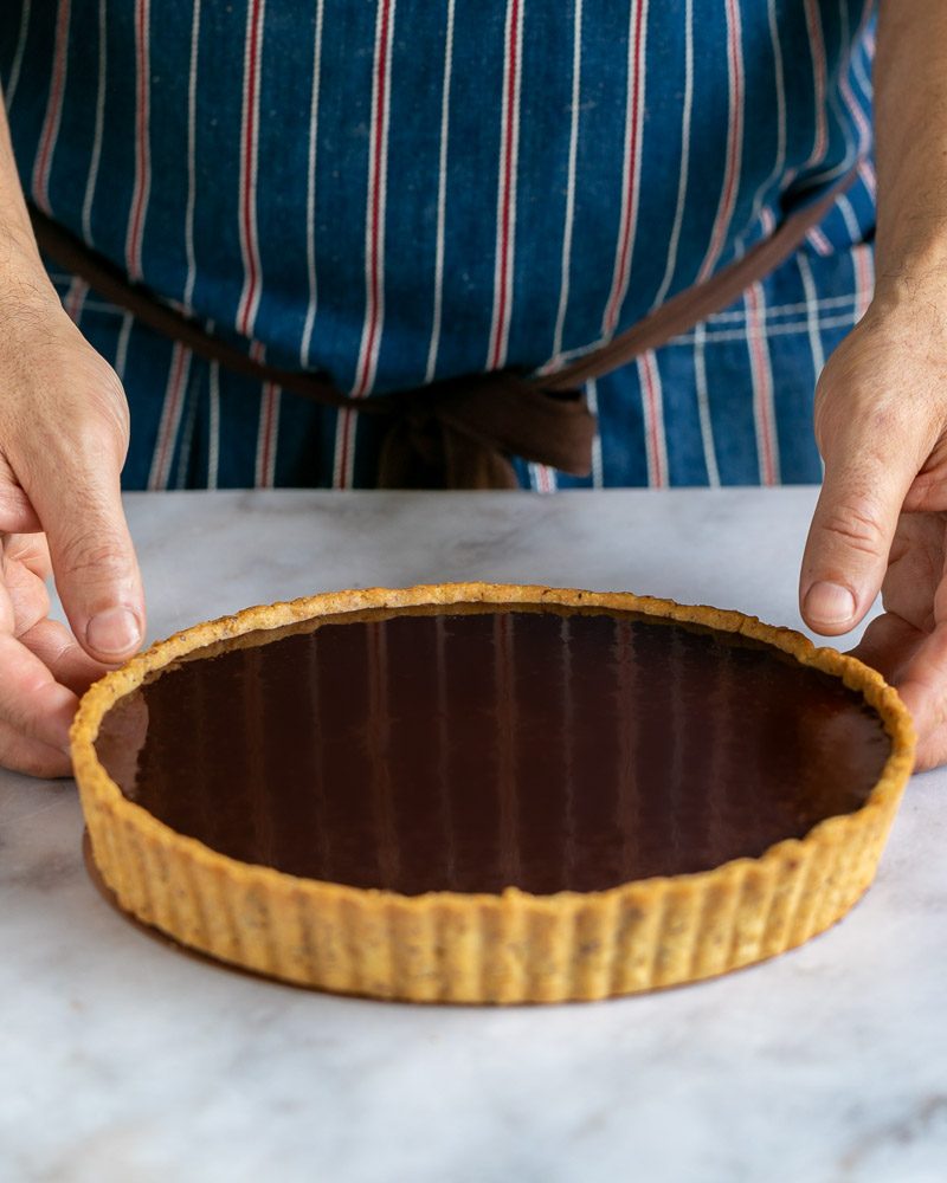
- What's the camera depth reading for the point at <31, 710>?
[A] 123.0 cm [B] 72.8 cm
- B
- How far back from the lens is the knot in apron strap at <482, 432>?
[A] 172.5 cm [B] 304.7 cm [C] 97.7 cm [D] 538.0 cm
- C
- Given the point at <873, 427> and the golden brown pastry crust at <509, 920>, return the one closer to the camera.
[A] the point at <873, 427> [B] the golden brown pastry crust at <509, 920>
- B
- Tell me how much more distant the point at <352, 218> is than the tart at <487, 790>.
[A] 54.4 cm [B] 117.7 cm [C] 25.2 cm [D] 254.5 cm
- C
